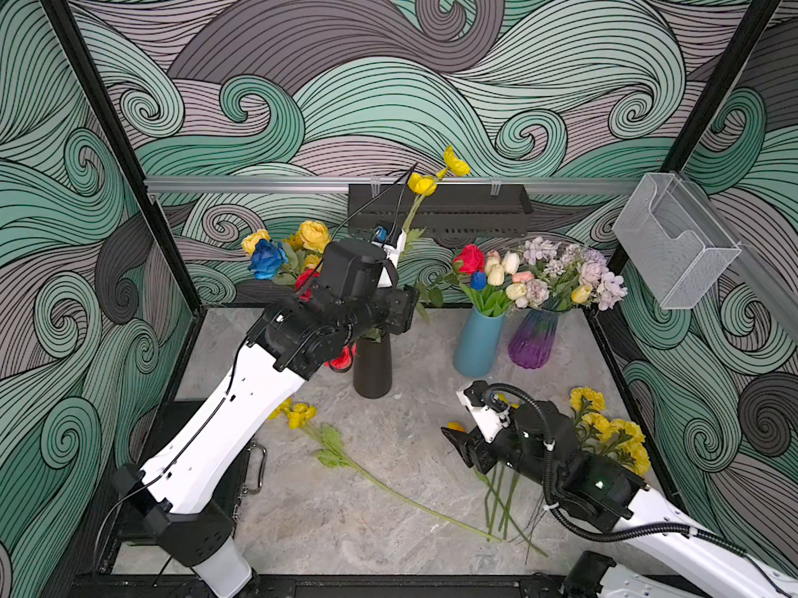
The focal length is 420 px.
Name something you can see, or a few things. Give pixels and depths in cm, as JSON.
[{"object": "teal ceramic vase", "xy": [478, 339], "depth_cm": 96.6}, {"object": "black vase", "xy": [372, 372], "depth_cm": 101.2}, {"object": "black corner frame post", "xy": [609, 274], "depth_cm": 88.0}, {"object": "black base rail", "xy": [552, 596], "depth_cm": 75.0}, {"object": "pink lilac flower bunch", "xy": [564, 274], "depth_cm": 90.6}, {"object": "black left corner post", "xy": [167, 247], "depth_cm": 108.7}]
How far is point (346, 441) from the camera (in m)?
0.959
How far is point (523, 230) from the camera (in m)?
0.933
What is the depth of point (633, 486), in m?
0.513
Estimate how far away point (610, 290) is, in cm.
87.0
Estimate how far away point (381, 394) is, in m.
1.029
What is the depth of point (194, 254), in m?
1.139
